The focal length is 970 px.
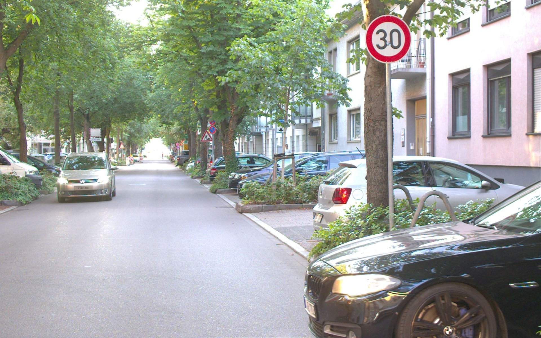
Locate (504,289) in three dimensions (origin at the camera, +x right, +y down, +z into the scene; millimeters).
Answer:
(1584, 826, 6477)

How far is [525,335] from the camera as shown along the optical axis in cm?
658

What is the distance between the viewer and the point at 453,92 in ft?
97.4

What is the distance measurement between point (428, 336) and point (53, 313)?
4.20m

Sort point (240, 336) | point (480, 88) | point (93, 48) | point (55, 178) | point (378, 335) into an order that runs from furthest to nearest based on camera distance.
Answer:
1. point (93, 48)
2. point (55, 178)
3. point (480, 88)
4. point (240, 336)
5. point (378, 335)

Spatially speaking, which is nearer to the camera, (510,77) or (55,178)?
(510,77)

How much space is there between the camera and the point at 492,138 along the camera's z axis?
2624 cm

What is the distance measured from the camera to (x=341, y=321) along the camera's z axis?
263 inches

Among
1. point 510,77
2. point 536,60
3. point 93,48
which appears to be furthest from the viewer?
point 93,48

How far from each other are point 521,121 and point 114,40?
2333 cm

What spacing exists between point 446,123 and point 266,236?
1362 cm

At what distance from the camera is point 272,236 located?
18.4 metres

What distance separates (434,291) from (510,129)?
2020cm

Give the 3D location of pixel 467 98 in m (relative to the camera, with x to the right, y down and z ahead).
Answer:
(6.04, -2.04, 29.38)

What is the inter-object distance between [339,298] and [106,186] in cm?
2568

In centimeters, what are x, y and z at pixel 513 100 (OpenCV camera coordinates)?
(669, -177, 2643)

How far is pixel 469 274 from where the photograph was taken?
21.3 feet

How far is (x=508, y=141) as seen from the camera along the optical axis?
2497 centimetres

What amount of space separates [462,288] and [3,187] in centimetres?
2594

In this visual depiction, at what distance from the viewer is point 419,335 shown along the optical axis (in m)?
6.42

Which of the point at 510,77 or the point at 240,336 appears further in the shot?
the point at 510,77

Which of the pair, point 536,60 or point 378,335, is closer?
point 378,335

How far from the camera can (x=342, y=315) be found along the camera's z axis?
657 centimetres
